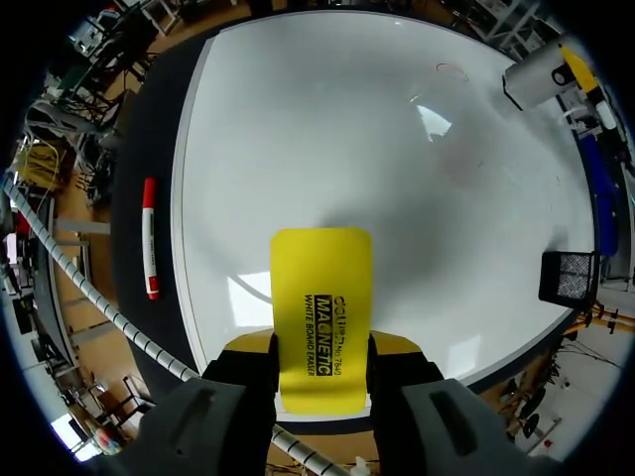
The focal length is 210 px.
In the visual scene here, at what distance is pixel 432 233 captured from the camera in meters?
0.177

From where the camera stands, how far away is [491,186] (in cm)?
17.6

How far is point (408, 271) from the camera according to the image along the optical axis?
177 millimetres

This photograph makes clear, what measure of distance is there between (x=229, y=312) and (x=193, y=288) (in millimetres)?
46

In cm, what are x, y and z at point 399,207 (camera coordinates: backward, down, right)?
(-17.7, -3.1, 6.9)

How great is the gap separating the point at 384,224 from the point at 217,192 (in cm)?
15.8

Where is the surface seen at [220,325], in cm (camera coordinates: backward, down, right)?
(-17.9, 8.3, -10.1)

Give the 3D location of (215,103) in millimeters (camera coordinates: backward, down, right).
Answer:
(-181, -162, -125)

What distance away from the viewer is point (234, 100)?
181mm

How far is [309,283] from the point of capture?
9.3 cm

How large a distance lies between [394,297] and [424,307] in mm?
35

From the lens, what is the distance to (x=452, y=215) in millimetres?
176

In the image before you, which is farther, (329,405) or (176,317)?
(176,317)

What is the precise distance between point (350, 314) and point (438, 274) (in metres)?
0.126

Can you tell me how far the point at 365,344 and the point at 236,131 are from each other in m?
0.215

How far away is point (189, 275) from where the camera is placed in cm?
18.0

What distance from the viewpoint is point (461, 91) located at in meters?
0.177

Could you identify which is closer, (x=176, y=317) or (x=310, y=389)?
(x=310, y=389)

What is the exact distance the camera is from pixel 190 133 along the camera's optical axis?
0.594 ft

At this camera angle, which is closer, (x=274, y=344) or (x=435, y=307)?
(x=274, y=344)

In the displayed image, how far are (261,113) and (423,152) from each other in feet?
0.554
